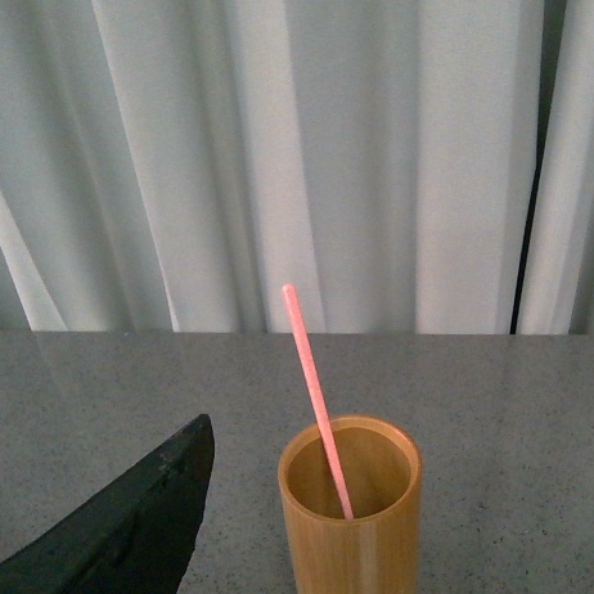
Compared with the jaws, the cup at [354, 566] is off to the left.
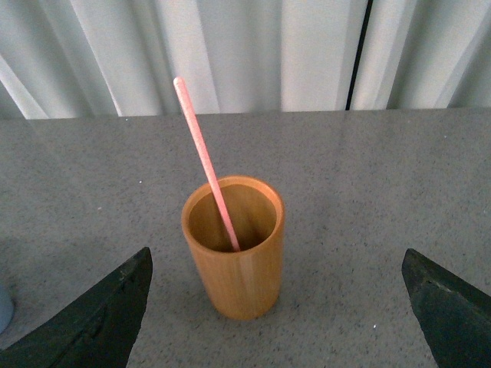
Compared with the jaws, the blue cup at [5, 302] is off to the left.
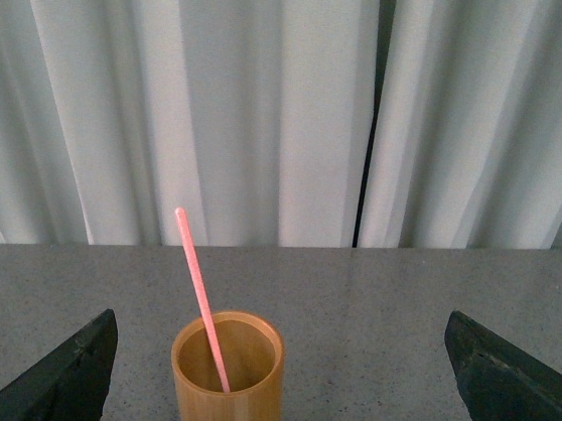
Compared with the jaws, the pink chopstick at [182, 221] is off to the left.
